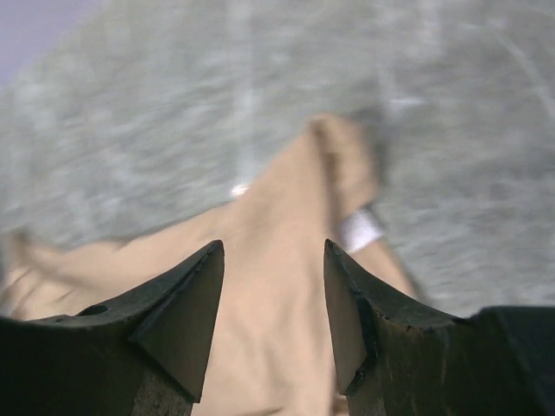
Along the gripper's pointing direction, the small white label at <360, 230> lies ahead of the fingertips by 6.6 centimeters.
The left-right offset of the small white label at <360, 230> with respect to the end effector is 6.0 centimeters to the right.
